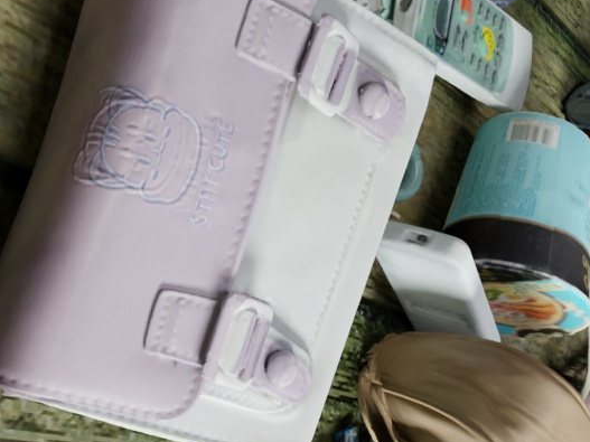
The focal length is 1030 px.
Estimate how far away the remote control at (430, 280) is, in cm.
59.7
